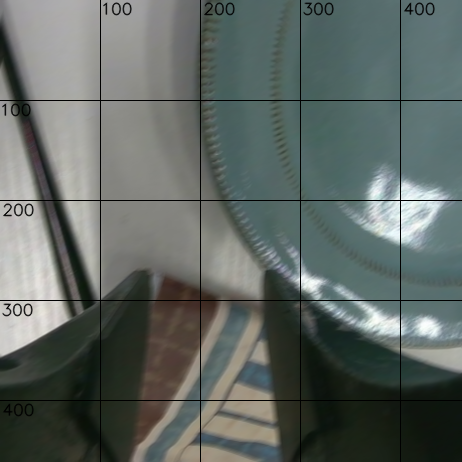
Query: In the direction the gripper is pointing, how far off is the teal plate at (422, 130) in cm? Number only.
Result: 5.8
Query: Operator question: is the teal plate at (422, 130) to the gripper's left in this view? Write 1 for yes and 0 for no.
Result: 0
